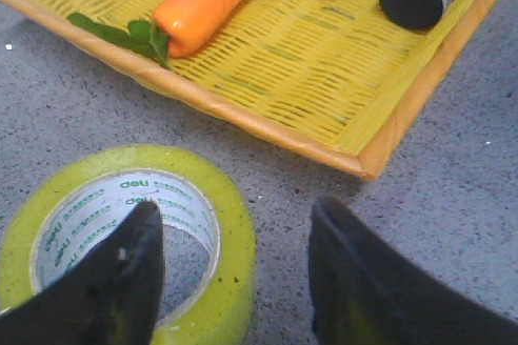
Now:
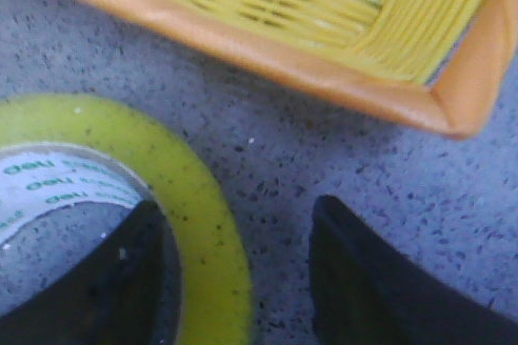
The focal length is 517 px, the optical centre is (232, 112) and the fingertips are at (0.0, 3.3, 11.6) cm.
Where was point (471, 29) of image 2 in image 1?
[381, 129]
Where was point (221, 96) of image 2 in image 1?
[243, 169]
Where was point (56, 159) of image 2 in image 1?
[151, 179]
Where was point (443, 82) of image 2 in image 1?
[363, 151]
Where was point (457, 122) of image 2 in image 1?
[365, 167]
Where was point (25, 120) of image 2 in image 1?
[138, 156]
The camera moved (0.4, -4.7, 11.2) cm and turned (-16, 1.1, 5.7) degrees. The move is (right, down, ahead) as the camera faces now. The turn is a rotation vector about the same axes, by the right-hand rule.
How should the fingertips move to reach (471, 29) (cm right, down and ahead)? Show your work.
Same point in image 1: (381, 129)
Lens distortion: small
Corrected for the turn = (381, 129) rotated by (16, -1.1, -5.7) degrees = (369, -33)
Disparity in x = 369 - 471 = -102 px
Pixels from centre = 369 - 232 = 137 px
Depth = (focal length × move right - pixels from centre × move ahead) / disparity = (517 × 0.4 - 137 × 11.2) / (-102) = (206.8 - 1534.4) / (-102) = -1327.6 / (-102) = 13.0 cm
Right of the camera = (x - centre x) × depth / focal length = (471 - 232) × 13.0 / 517 = 6.0 cm
Down from the camera = (y - centre y) × depth / focal length = (29 - 112) × 13.0 / 517 = -2.1 cm
Offset = (right, down, depth) - fingertips = (6.0, -2.1, 13.0) - (0.0, 3.3, 11.6) = (6.0, -5.4, 1.4) cm
Between the fingers? no
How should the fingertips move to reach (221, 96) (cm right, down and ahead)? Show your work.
Same point in image 1: (243, 169)
Lens distortion: small
Corrected for the turn = (243, 169) rotated by (16, -1.1, -5.7) degrees = (231, 23)
Disparity in y = 23 - 96 = -73 px
Pixels from centre = 23 - 112 = -89 px
Depth = (focal length × move down - pixels from centre × move ahead) / disparity = (517 × (-4.7) - (-89) × 11.2) / (-73) = (-2429.9 - (-996.8)) / (-73) = -1433.1 / (-73) = 19.6 cm
Right of the camera = (x - centre x) × depth / focal length = (221 - 232) × 19.6 / 517 = -0.4 cm
Down from the camera = (y - centre y) × depth / focal length = (96 - 112) × 19.6 / 517 = -0.6 cm
Offset = (right, down, depth) - fingertips = (-0.4, -0.6, 19.6) - (0.0, 3.3, 11.6) = (-0.4, -3.9, 8.0) cm
Between the fingers? no
